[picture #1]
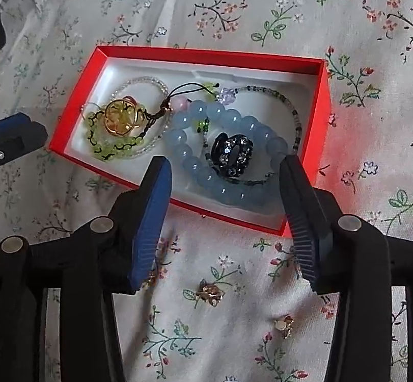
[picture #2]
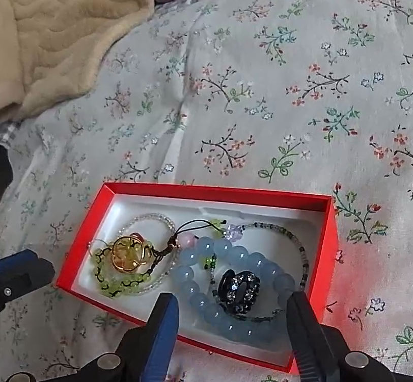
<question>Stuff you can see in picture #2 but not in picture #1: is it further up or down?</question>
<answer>up</answer>
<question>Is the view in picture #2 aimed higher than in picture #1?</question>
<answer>yes</answer>
